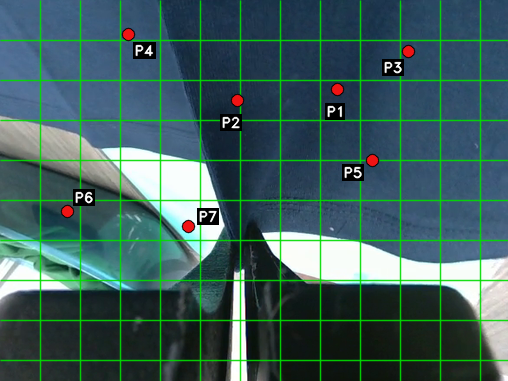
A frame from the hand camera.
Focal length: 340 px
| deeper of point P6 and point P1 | Point P6 |
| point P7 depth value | 318mm |
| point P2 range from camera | 142mm |
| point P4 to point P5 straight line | 120mm |
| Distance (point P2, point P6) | 221mm |
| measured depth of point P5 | 155mm |
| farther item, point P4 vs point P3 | Point P4 |
